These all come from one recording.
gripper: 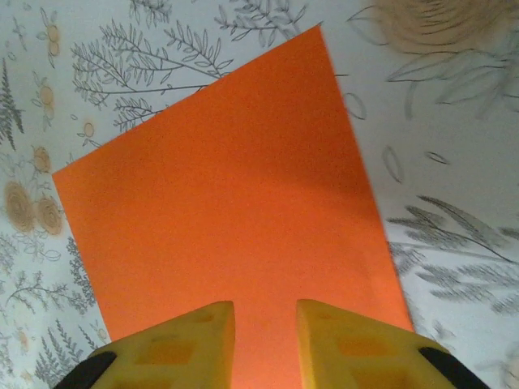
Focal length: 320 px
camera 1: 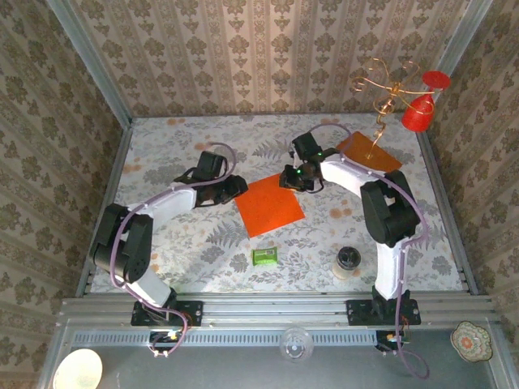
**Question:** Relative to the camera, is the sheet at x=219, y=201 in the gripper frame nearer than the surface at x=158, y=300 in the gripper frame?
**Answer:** Yes

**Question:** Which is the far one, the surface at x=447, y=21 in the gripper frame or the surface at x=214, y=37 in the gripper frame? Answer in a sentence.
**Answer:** The farther one is the surface at x=214, y=37 in the gripper frame.

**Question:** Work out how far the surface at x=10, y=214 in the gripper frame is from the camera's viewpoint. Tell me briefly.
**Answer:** Roughly 24.8 centimetres.

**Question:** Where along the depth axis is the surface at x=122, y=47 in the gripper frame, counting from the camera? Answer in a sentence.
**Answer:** The surface at x=122, y=47 in the gripper frame sits about 15.9 centimetres away.

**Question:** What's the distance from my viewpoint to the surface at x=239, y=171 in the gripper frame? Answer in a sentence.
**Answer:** It's 14.1 centimetres away.

